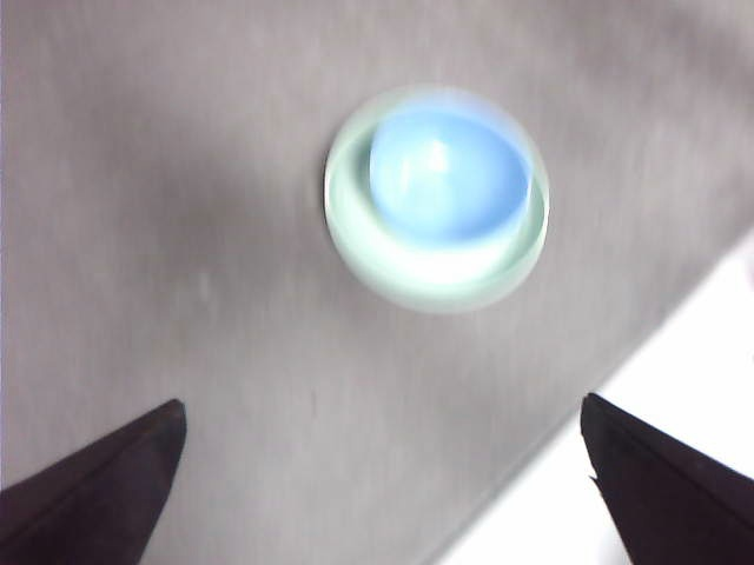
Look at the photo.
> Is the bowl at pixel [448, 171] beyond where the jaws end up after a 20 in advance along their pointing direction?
No
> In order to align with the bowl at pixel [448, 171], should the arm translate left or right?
Right
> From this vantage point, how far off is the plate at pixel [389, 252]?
Roughly 18.3 in
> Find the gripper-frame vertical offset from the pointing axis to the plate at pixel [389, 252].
2.6 in down
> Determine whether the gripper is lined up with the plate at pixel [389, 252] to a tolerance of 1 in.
No
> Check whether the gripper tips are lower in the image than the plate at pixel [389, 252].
Yes
